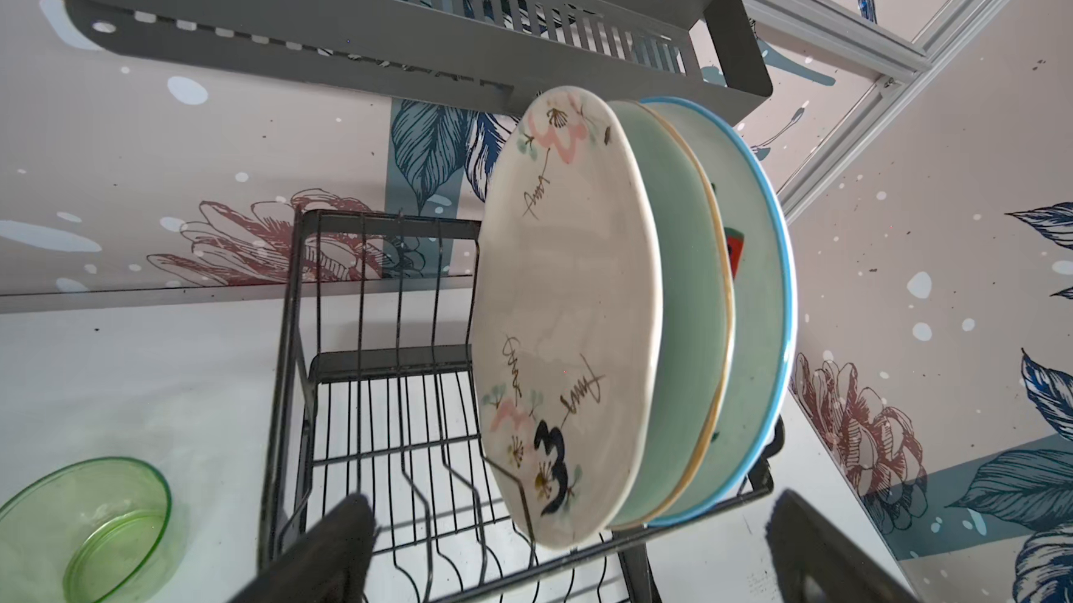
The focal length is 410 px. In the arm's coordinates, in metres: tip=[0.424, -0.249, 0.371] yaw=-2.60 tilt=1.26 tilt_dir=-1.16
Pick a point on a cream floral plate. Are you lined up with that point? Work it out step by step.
Cream floral plate: at (565, 325)
Where the gripper would land if lowered vertically: (466, 594)
Error right in the image ≈ 0.021 m
Error up in the image ≈ 0.090 m
Image right, in the arm's axes = (cos(yaw), sin(yaw)) = (cos(-2.60), sin(-2.60)) = (-0.857, -0.516)
Image up, in the arm's axes = (-sin(yaw), cos(yaw)) = (0.516, -0.857)
Move = error right × image right + error up × image up = 0.021 × (-0.857, -0.516) + 0.090 × (0.516, -0.857) = (0.028, -0.088) m
Goal = tip + move = (0.424, -0.249) + (0.028, -0.088) = (0.452, -0.337) m
Length of the move = √(0.028² + (-0.088)²) = 0.092 m
Lined up (within 0.02 m)? 0.092 ≥ 0.02, so no
